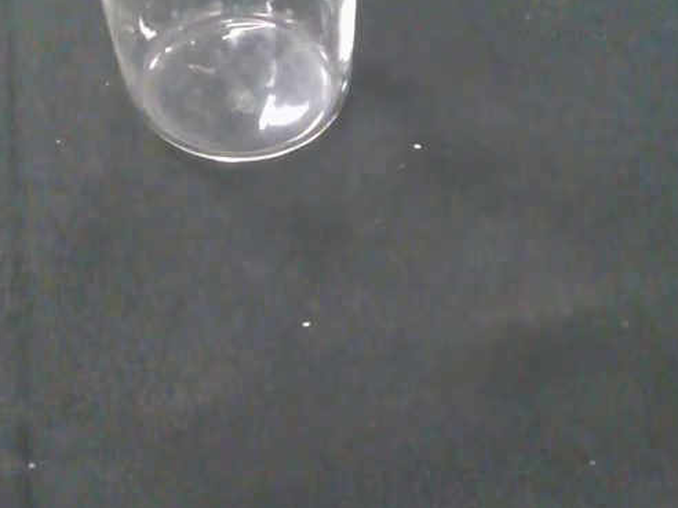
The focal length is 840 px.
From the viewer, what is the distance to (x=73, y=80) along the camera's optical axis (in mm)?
249

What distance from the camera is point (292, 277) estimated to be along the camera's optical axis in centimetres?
21.9

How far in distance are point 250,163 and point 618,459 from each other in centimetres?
12.3

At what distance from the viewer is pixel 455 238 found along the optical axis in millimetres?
228

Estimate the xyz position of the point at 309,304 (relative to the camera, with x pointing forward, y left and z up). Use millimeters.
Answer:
(215, 8, -13)

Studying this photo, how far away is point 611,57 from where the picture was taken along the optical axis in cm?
26.7

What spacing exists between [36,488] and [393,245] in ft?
0.341

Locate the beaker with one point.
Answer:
(233, 36)

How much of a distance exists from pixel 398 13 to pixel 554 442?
0.481 ft

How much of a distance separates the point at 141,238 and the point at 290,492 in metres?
0.078

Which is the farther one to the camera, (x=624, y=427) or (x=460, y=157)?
(x=460, y=157)

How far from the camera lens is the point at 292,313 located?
0.700 feet

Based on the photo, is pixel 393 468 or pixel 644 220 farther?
pixel 644 220

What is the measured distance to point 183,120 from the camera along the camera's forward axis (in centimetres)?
23.1

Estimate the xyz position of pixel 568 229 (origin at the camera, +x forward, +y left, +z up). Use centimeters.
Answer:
(23.2, -6.3, 0.7)

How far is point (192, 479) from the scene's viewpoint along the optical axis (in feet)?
0.624

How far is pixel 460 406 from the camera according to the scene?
203 mm
